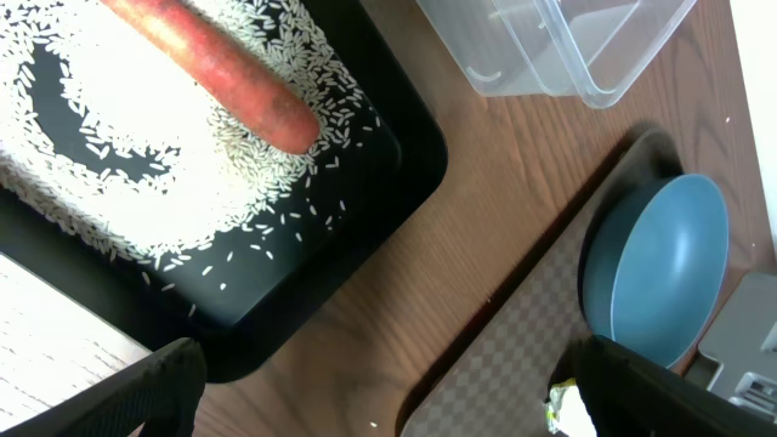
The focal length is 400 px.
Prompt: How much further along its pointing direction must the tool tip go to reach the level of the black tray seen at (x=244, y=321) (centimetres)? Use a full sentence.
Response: The axial distance from the jaws to the black tray seen at (x=244, y=321) is 11.1 cm.

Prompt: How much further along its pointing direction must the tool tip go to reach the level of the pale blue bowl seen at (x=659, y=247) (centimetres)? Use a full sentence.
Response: The axial distance from the jaws to the pale blue bowl is 29.8 cm.

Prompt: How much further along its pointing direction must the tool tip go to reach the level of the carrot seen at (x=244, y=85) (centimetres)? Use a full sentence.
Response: The axial distance from the jaws to the carrot is 12.6 cm.

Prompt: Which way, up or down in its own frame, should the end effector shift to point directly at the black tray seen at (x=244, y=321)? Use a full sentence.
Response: To aim directly at the black tray seen at (x=244, y=321), the end effector must shift, in its own frame, down.

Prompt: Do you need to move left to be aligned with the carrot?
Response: Yes

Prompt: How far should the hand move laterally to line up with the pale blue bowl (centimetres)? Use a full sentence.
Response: To be in line with the pale blue bowl, the fingertips should slide 29.2 cm right.

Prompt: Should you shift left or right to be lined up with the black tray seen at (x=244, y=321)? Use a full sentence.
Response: Relative to the end effector, the black tray seen at (x=244, y=321) falls on the left.

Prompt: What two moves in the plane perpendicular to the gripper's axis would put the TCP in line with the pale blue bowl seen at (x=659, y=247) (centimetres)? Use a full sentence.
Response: Aligning the claw with the pale blue bowl seen at (x=659, y=247) in the gripper's own frame takes 29.2 cm right and 14.2 cm down.

